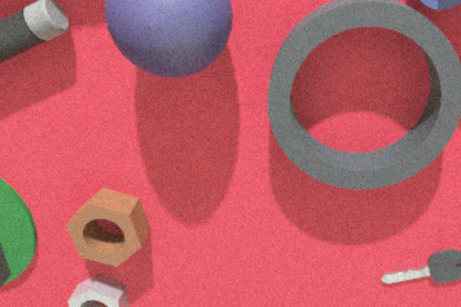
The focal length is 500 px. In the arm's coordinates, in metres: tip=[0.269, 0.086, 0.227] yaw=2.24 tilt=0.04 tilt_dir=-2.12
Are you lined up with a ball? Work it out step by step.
Ball: at (168, 13)
Spot straight below the gripper: (278, 58)
Gap right in the image ≈ -0.043 m
Gap up in the image ≈ 0.025 m
Image right, in the arm's axes = (cos(yaw), sin(yaw)) = (cos(2.24), sin(2.24)) = (-0.620, 0.784)
Image up, in the arm's axes = (-sin(yaw), cos(yaw)) = (-0.784, -0.620)
Move = gap right · image right + gap up · image up = -0.043 · (-0.620, 0.784) + 0.025 · (-0.784, -0.620) = (0.007, -0.049) m
Goal = tip + move = (0.269, 0.086) + (0.007, -0.049) = (0.276, 0.037) m
Length of the move = √(0.007² + (-0.049)²) = 0.049 m
Lined up (within 0.02 m)? 0.049 ≥ 0.02, so no
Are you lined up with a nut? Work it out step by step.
Nut: at (101, 238)
Spot straight below the gripper: (278, 58)
Gap right in the image ≈ -0.110 m
Gap up in the image ≈ -0.117 m
Image right, in the arm's axes = (cos(yaw), sin(yaw)) = (cos(2.24), sin(2.24)) = (-0.620, 0.784)
Image up, in the arm's axes = (-sin(yaw), cos(yaw)) = (-0.784, -0.620)
Move = gap right · image right + gap up · image up = -0.110 · (-0.620, 0.784) + (-0.117) · (-0.784, -0.620) = (0.160, -0.014) m
Goal = tip + move = (0.269, 0.086) + (0.160, -0.014) = (0.429, 0.072) m
Length of the move = √(0.160² + (-0.014)²) = 0.161 m
Lined up (within 0.02 m)? 0.161 ≥ 0.02, so no
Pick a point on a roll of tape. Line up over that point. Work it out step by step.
Roll of tape: at (400, 150)
Spot straight below the gripper: (278, 58)
Gap right in the image ≈ 0.067 m
Gap up in the image ≈ -0.053 m
Image right, in the arm's axes = (cos(yaw), sin(yaw)) = (cos(2.24), sin(2.24)) = (-0.620, 0.784)
Image up, in the arm's axes = (-sin(yaw), cos(yaw)) = (-0.784, -0.620)
Move = gap right · image right + gap up · image up = 0.067 · (-0.620, 0.784) + (-0.053) · (-0.784, -0.620) = (0.000, 0.085) m
Goal = tip + move = (0.269, 0.086) + (0.000, 0.085) = (0.269, 0.171) m
Length of the move = √(0.000² + 0.085²) = 0.085 m
Lined up to begin with (within 0.02 m)? 0.085 ≥ 0.02, so no
